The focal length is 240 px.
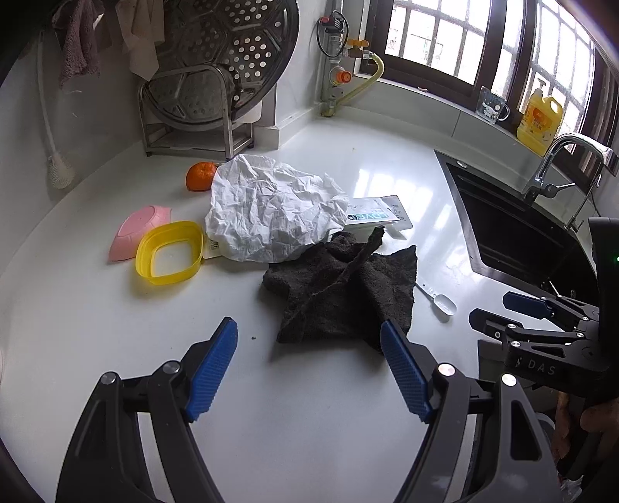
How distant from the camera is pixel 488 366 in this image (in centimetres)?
16.3

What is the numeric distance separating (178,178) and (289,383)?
328 mm

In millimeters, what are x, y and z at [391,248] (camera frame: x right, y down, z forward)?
(91, -12, 252)

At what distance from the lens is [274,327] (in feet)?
0.589

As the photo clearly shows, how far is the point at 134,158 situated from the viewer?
0.343 metres

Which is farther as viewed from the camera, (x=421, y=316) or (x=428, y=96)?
(x=428, y=96)

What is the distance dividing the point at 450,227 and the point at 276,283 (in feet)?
0.865

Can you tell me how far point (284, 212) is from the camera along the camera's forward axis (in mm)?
223

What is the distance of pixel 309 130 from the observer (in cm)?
48.2

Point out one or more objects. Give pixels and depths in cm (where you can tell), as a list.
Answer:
- orange (201,176): 27.1 cm
- mug (491,106)
- crumpled white paper (271,209): 22.7 cm
- yellow bottle (539,118)
- pink dish (139,228): 20.4 cm
- tap (546,162)

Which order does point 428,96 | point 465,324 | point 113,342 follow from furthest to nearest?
point 428,96 > point 465,324 > point 113,342

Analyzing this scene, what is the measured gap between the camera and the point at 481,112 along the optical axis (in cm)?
46.1

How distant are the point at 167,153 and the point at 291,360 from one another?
433 mm

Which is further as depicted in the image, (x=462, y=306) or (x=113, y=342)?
(x=462, y=306)

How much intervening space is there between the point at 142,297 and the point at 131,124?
370 mm

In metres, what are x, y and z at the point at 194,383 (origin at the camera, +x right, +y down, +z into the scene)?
(-0.040, 0.043, 0.066)

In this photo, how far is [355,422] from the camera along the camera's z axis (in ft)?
0.442

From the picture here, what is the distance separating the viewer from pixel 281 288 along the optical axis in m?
0.184
